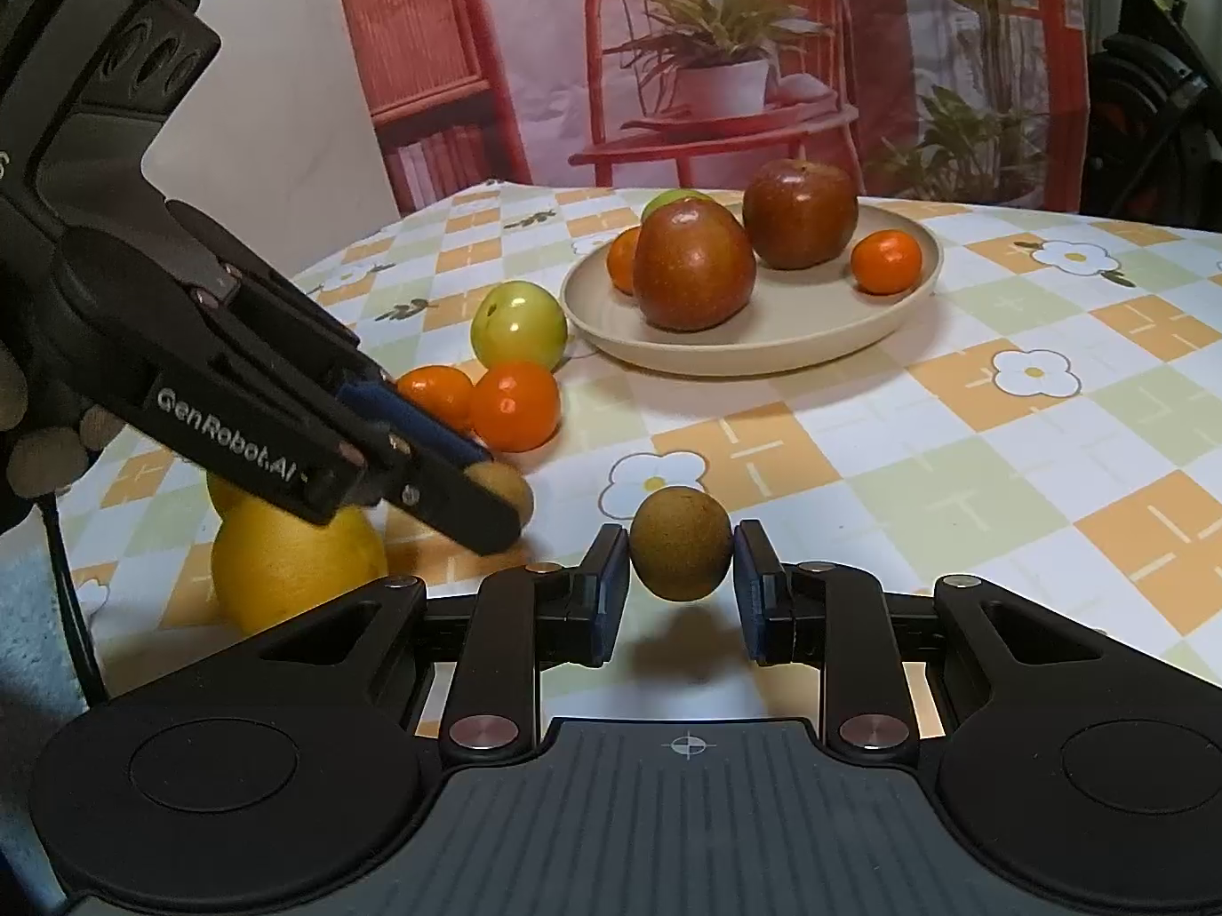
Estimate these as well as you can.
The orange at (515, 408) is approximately 3.6 cm in width.
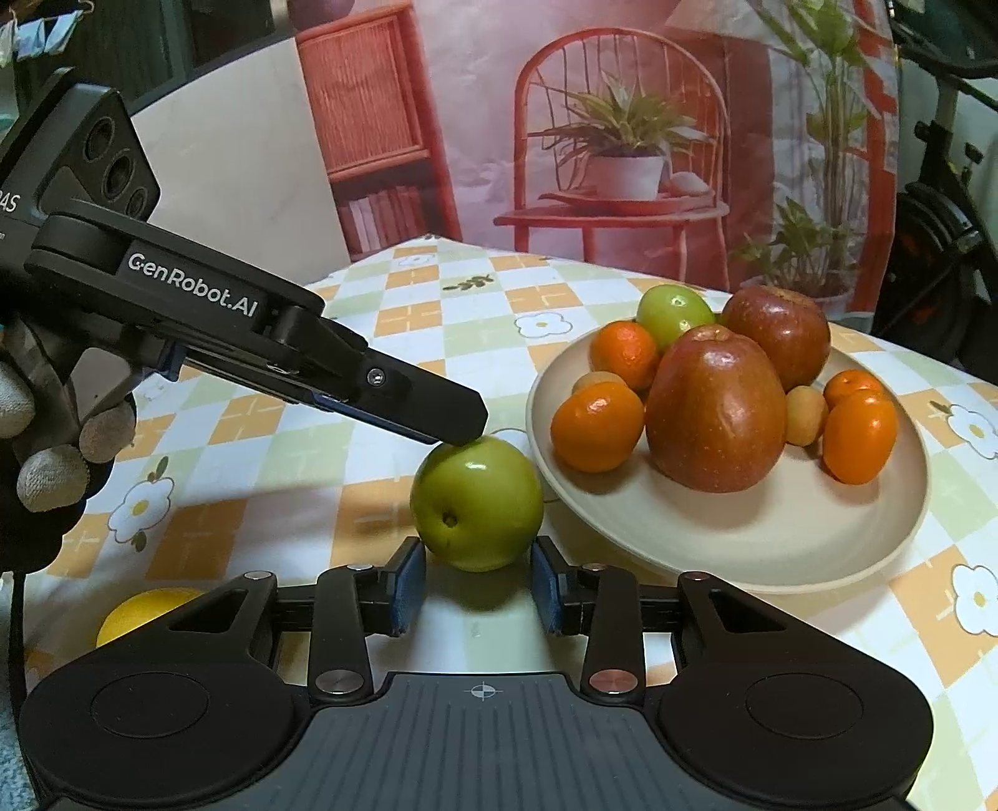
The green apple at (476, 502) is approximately 4.0 cm in width.
